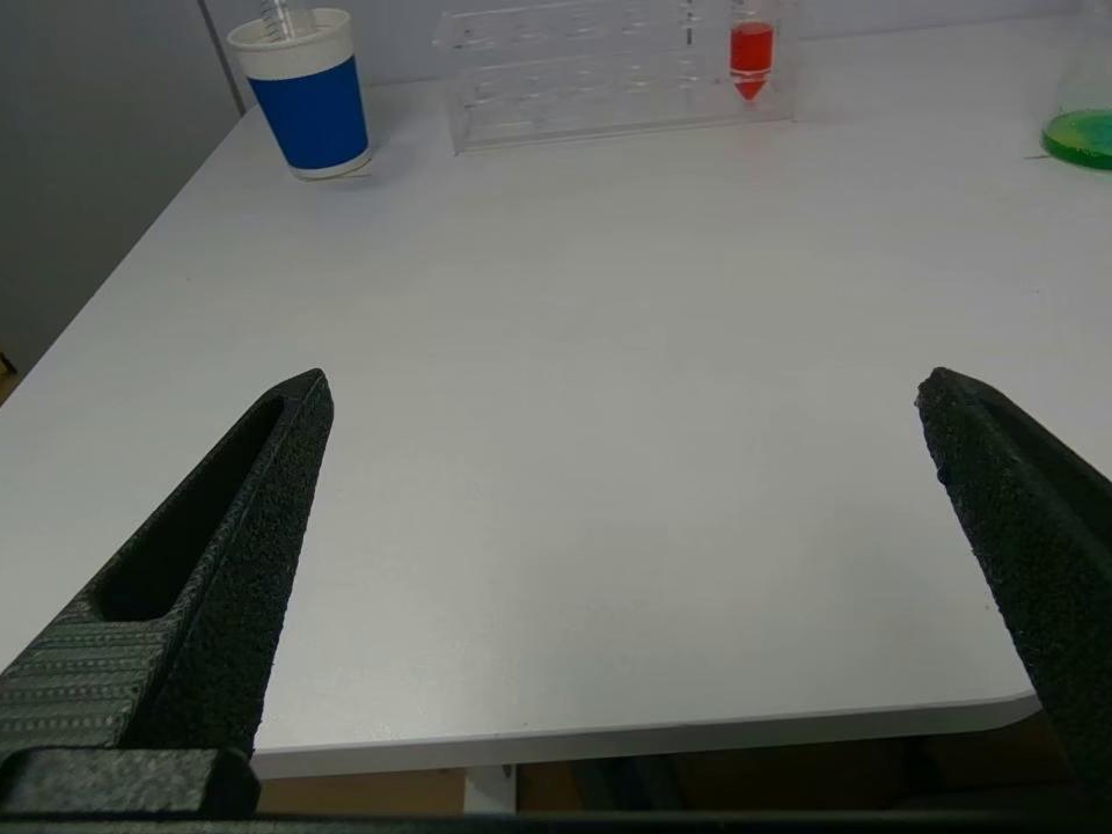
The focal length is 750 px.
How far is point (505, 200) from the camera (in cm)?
47.3
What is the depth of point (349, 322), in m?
0.388
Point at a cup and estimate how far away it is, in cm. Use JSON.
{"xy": [300, 71], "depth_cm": 47.0}
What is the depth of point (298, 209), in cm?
49.8
